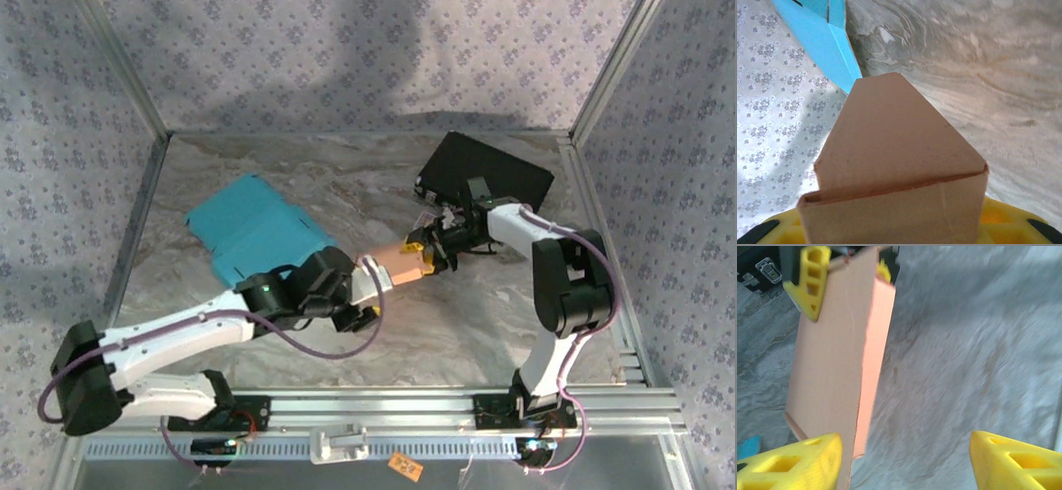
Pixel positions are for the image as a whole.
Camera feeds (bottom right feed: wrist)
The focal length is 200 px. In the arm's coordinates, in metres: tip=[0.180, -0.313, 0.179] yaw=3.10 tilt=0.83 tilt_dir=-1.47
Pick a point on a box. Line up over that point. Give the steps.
Box: at (833, 363)
Spot straight below the gripper: (925, 445)
Offset right in the image ~ -0.059 m
Offset up in the image ~ 0.058 m
Image right, in the arm's axes = (cos(yaw), sin(yaw)) = (cos(3.10), sin(3.10)) = (-0.999, 0.042)
Image up, in the arm's axes = (-sin(yaw), cos(yaw)) = (-0.042, -0.999)
Move = offset right * image right + offset up * image up = -0.059 * (-0.999, 0.042) + 0.058 * (-0.042, -0.999) = (0.057, -0.060) m
Goal = tip + move = (0.180, -0.313) + (0.057, -0.060) = (0.237, -0.373) m
Distance to move = sqrt(0.057**2 + (-0.060)**2) = 0.083 m
Lined up to begin with (within 0.02 m)? 0.083 >= 0.02, so no
